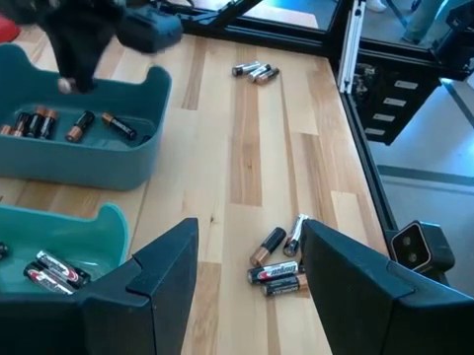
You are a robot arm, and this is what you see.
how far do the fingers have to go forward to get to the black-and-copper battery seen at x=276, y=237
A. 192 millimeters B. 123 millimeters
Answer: A
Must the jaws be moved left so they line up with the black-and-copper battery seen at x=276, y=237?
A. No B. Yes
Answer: A
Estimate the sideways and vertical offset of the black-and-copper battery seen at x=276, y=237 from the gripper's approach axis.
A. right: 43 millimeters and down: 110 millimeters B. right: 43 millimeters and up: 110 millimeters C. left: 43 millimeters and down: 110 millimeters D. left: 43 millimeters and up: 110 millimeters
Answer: A
